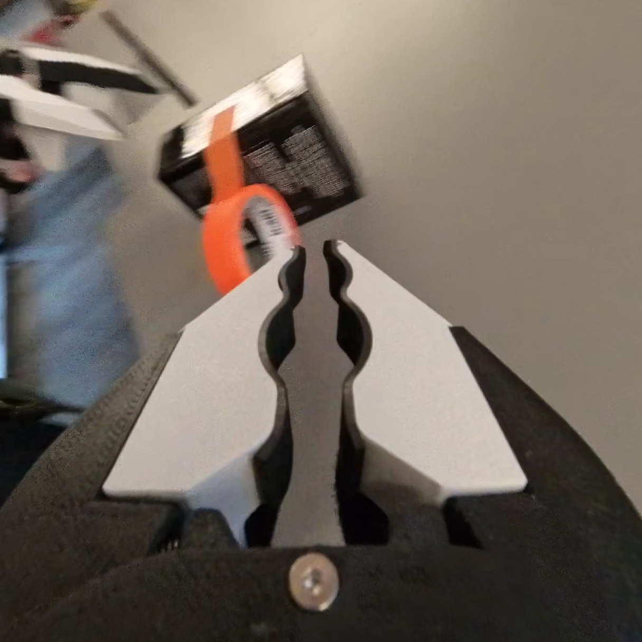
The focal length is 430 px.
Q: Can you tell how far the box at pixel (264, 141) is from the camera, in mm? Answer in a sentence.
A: The depth of the box at pixel (264, 141) is 305 millimetres.
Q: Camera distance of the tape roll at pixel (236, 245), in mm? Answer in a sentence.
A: The camera sees the tape roll at pixel (236, 245) at a depth of 286 millimetres.
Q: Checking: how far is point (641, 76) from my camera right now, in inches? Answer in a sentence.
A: The estimated depth of point (641, 76) from the camera is 11.8 inches.
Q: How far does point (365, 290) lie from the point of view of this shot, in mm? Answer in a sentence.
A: Measured from the camera, point (365, 290) is 108 millimetres away.
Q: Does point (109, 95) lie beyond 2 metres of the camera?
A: Nope
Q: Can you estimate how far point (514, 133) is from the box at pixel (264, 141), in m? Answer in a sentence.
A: The distance of the box at pixel (264, 141) from point (514, 133) is about 0.199 metres.
